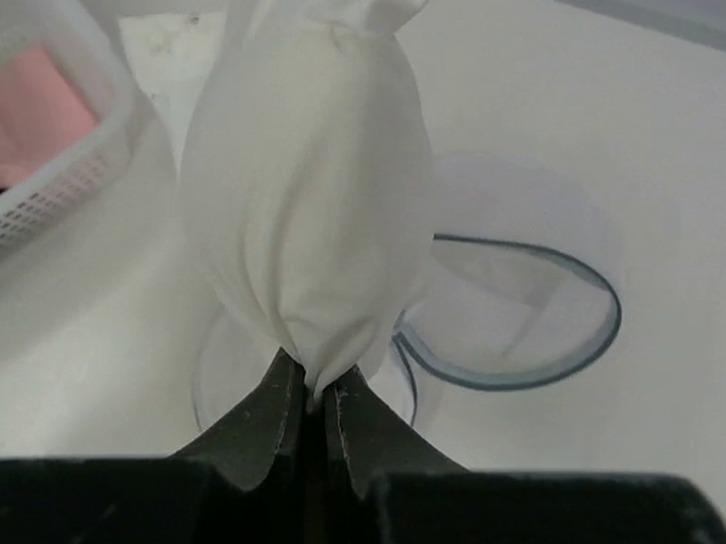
whether the spot at (645, 106) is farther from the viewer than the bra near (310, 195) yes
Distance from camera to the spot at (149, 444): does it exceed 90 cm? no
Range to the spot at (265, 441)? Roughly 7.9 cm.
what's the real distance the spot at (85, 130) to the bra near (310, 195) Around 44.0 cm, point to point.
Give me the depth of the spot at (155, 256). About 45.3 cm.
Where along the depth axis is the spot at (351, 364), counting from the camera? 11.5 cm, roughly.
